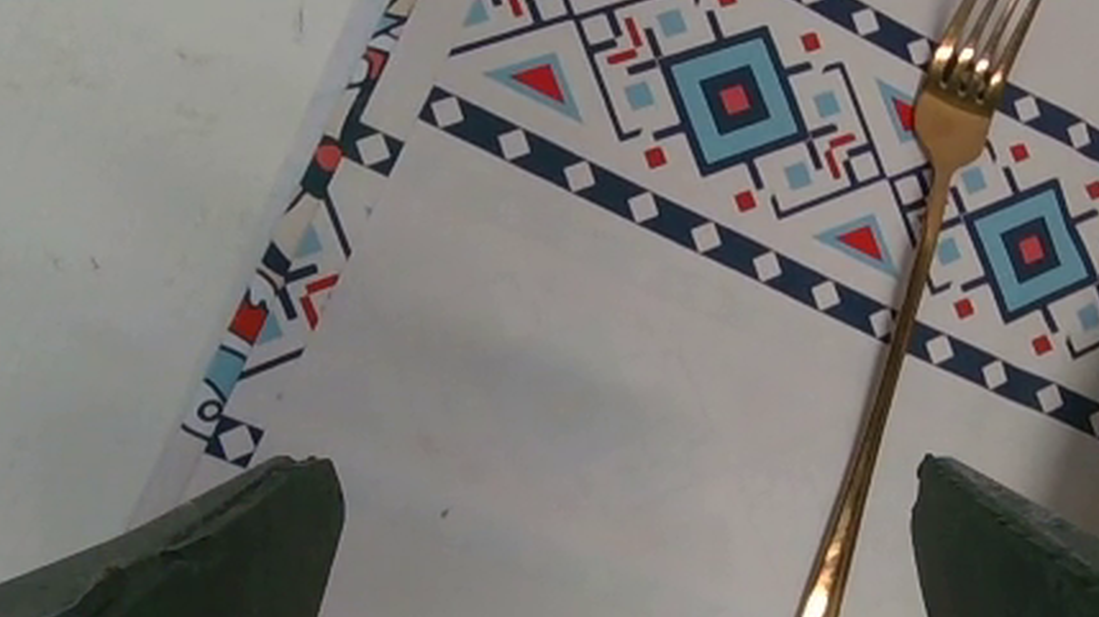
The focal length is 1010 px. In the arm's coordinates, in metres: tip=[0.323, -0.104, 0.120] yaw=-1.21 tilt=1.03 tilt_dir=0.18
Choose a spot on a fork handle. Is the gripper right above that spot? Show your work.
Fork handle: pixel (897, 326)
Going straight down, the gripper lands at: (502, 485)
Gap right in the picture ~ 0.107 m
Gap up in the picture ~ 0.043 m
Picture right, in the arm's axes = (cos(yaw), sin(yaw)) = (cos(-1.21), sin(-1.21)) = (0.353, -0.936)
Picture up, in the arm's axes = (-sin(yaw), cos(yaw)) = (0.936, 0.353)
Move = gap right * picture right + gap up * picture up = 0.107 * (0.353, -0.936) + 0.043 * (0.936, 0.353) = (0.078, -0.085) m
Target = tip + move = (0.323, -0.104) + (0.078, -0.085) = (0.401, -0.189) m
Distance to move = sqrt(0.078**2 + (-0.085)**2) = 0.115 m
Lined up (within 0.02 m)? 0.115 >= 0.02, so no
